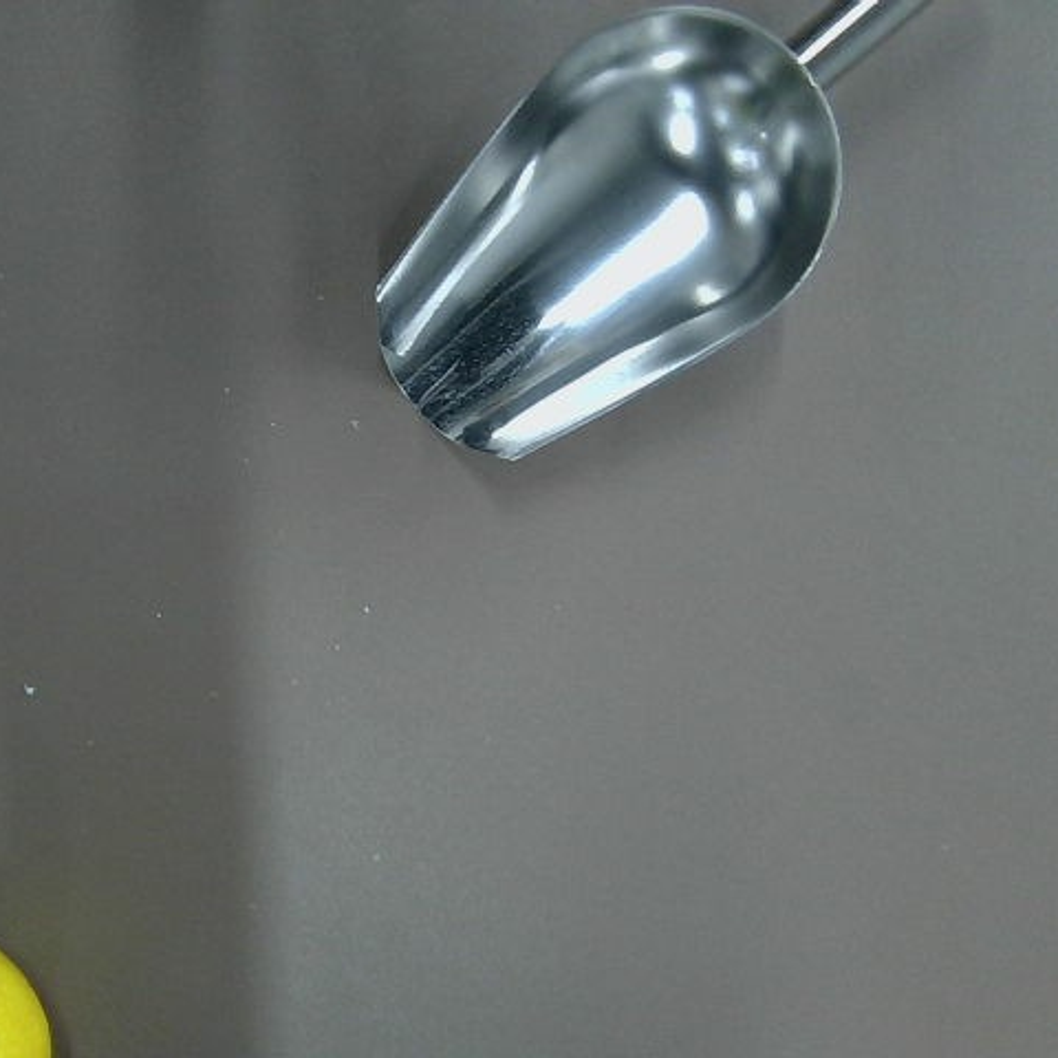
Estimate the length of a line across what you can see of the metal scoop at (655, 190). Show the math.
True span ≈ 9.8 cm
Edge pixels: (543, 78), (775, 310)
Apparent span = sqrt((775 - 543)^2 + (310 - 78)^2) = 328 px
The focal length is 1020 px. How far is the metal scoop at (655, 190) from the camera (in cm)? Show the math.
Depth = focal length * true span / apparent span = 1020 * 9.8 / 328 = 30.5 cm
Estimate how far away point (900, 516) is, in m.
0.346
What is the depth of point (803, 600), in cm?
34.8
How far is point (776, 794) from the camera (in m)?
0.354
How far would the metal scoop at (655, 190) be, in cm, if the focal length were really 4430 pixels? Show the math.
Depth = focal length * true span / apparent span = 4430 * 9.8 / 328 = 132.4 cm
